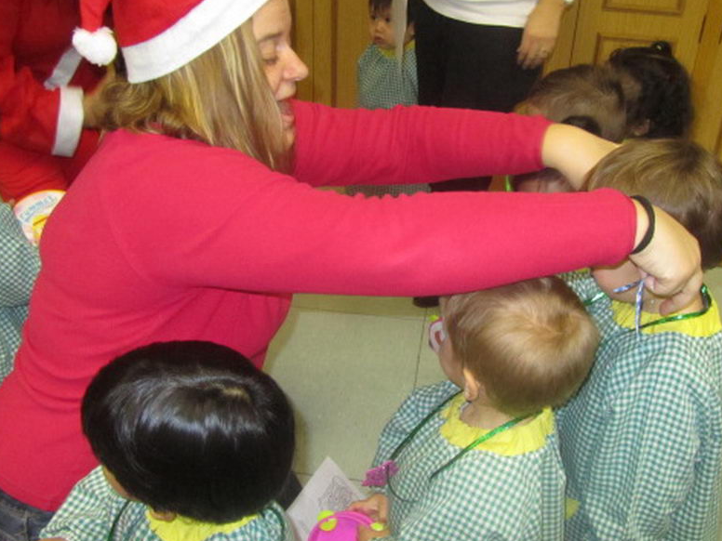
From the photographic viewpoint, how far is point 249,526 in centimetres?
103

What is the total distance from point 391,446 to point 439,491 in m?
0.28

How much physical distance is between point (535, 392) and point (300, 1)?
104 inches

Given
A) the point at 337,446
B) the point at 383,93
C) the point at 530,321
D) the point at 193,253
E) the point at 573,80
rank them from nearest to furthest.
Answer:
the point at 193,253 < the point at 530,321 < the point at 573,80 < the point at 337,446 < the point at 383,93

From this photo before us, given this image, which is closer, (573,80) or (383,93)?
(573,80)

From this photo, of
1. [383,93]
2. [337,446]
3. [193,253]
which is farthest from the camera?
[383,93]

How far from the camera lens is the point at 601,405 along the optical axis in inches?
47.6

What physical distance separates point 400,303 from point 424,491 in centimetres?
178

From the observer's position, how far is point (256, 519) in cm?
104

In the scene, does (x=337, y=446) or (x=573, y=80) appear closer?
(x=573, y=80)

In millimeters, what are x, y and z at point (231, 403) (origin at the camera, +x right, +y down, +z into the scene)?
(-157, 161, 934)

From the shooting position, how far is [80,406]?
1122 mm

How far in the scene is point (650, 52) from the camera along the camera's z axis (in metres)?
1.93

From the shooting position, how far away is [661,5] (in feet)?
8.90

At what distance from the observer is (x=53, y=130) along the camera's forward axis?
5.29 ft

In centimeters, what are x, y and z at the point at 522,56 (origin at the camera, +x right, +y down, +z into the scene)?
(44, -58, 204)

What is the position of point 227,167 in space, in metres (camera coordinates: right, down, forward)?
(-0.15, -0.12, 0.88)

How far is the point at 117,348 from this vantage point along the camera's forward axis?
107cm

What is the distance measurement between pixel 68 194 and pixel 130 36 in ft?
0.77

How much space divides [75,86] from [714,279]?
2.54 meters

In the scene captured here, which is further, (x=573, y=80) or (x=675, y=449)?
(x=573, y=80)

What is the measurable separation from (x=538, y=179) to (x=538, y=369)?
61cm

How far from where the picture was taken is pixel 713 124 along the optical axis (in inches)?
113
